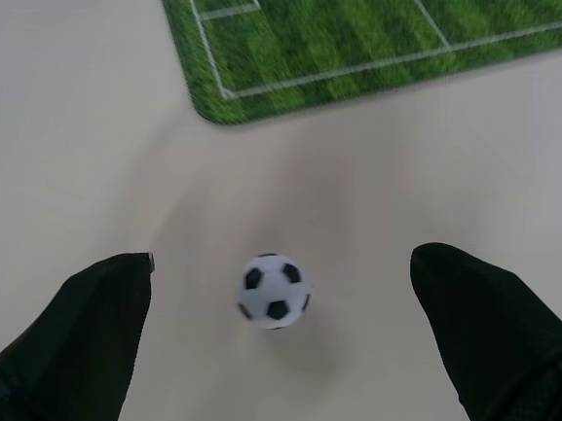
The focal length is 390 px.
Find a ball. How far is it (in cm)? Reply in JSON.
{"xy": [274, 291], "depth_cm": 11.3}
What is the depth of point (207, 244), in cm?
14.0
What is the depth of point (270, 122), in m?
0.167
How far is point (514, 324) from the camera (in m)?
0.064
